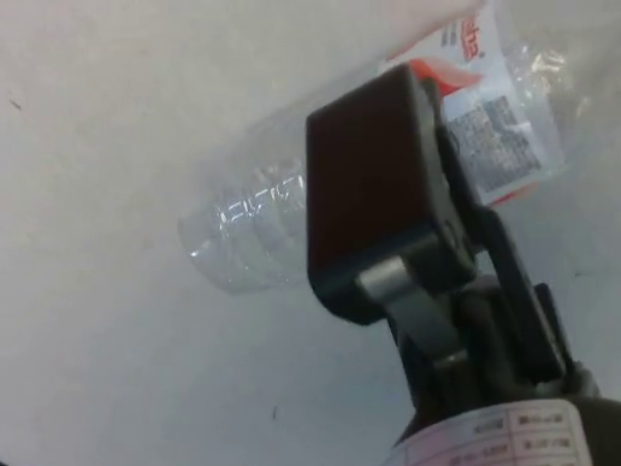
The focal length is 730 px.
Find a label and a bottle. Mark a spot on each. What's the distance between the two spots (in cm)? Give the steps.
Label: pixel (504, 157), depth ≈ 25.9 cm
Bottle: pixel (542, 78), depth ≈ 24.6 cm
Difference in the image plane ≈ 2.5 cm
Depth difference = 25.9 − 24.6 = 1.3 cm
Straight-line distance = √(difference in the image plane² + depth difference²) = √(2.5² + 1.3²) = 2.8 cm
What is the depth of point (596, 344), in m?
0.420
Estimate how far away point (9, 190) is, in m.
0.365
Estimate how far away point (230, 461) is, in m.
0.541
